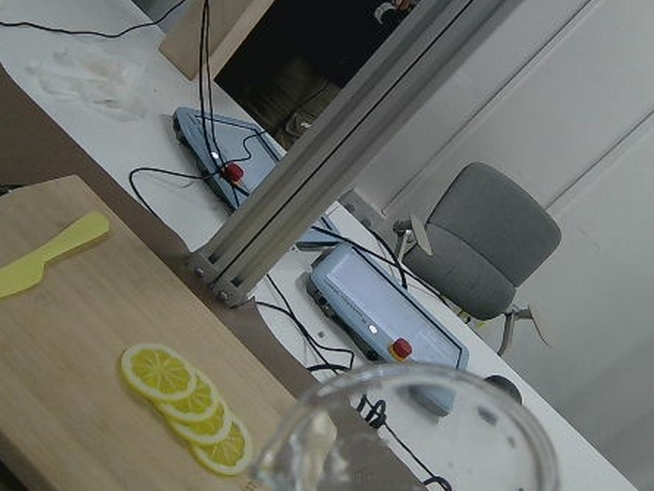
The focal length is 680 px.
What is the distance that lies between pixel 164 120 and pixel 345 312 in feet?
1.417

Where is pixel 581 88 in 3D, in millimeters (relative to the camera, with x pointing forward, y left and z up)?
(2290, -877, 541)

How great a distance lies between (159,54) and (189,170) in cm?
35.6

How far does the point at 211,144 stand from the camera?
1.085 meters

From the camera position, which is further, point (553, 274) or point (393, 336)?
point (553, 274)

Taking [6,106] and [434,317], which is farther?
[434,317]

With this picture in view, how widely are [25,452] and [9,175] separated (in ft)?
0.912

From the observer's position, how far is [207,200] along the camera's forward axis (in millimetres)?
1012

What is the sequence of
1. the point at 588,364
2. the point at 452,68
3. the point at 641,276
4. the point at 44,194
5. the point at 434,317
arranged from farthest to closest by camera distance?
1. the point at 588,364
2. the point at 641,276
3. the point at 434,317
4. the point at 44,194
5. the point at 452,68

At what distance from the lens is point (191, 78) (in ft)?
4.236

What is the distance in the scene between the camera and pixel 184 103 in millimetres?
1202

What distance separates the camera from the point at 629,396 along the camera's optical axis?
2593mm

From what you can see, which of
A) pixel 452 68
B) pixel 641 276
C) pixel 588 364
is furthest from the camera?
pixel 588 364

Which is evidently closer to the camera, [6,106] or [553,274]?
[6,106]

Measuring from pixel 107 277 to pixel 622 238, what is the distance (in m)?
2.228

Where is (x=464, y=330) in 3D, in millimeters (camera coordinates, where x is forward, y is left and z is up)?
(1328, -267, -165)

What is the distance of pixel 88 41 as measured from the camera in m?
1.114

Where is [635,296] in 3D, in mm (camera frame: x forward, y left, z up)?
(2470, -1129, -188)

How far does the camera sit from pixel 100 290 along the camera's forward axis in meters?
0.546

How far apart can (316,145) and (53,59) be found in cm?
58.7

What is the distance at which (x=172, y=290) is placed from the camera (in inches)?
23.87

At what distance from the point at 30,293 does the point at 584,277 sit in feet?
7.610

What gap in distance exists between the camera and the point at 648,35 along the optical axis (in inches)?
85.77
